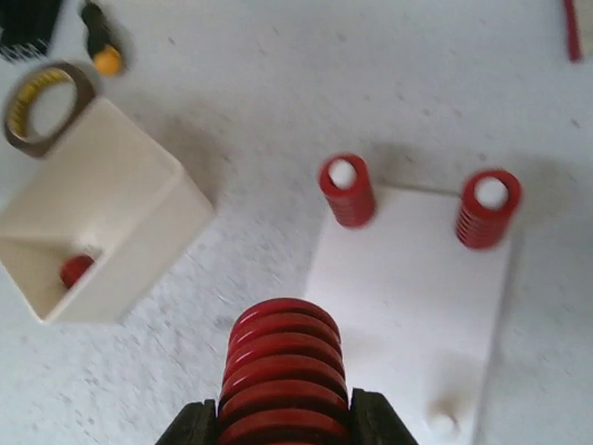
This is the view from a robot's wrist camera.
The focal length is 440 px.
How wide is the large red coil spring seen at (x=493, y=191) from the gripper's point of view?
roughly 27 mm
Now determine: the large red coil spring seen at (x=493, y=191) or the tape roll seen at (x=21, y=137), which is farther from the camera?
the tape roll
Which one is farther, camera-wise: the white base plate seen at (x=411, y=298) or the screwdriver seen at (x=103, y=53)?
the screwdriver
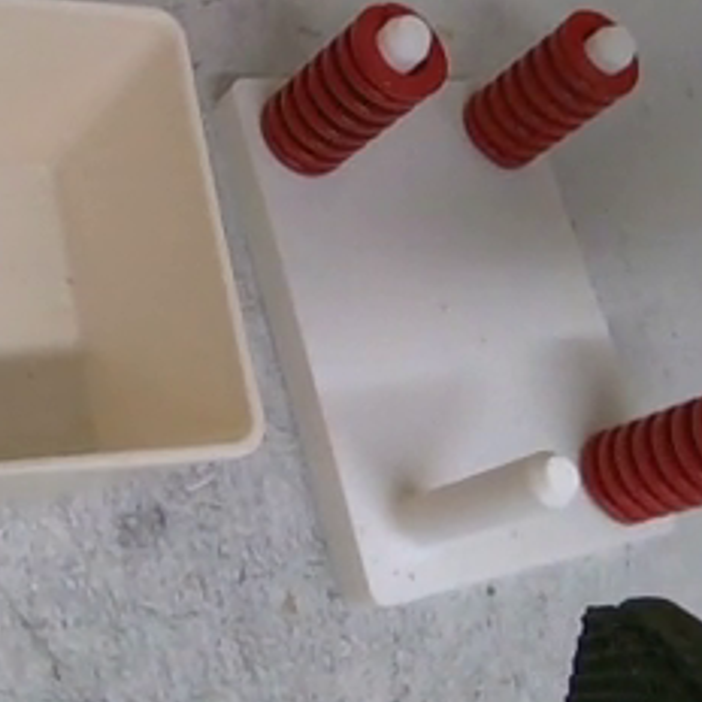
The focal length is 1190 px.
How wide is the spring seen at (x=385, y=65) from the gripper's point of view?
roughly 28 mm
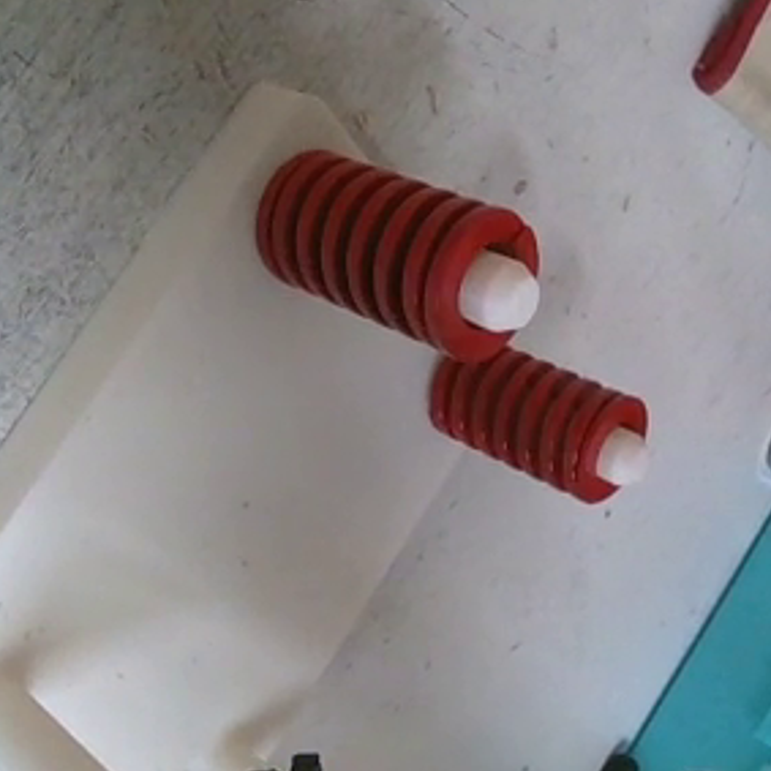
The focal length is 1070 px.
How wide is the large spring seen at (x=426, y=260) from the gripper's point of view?
roughly 27 mm
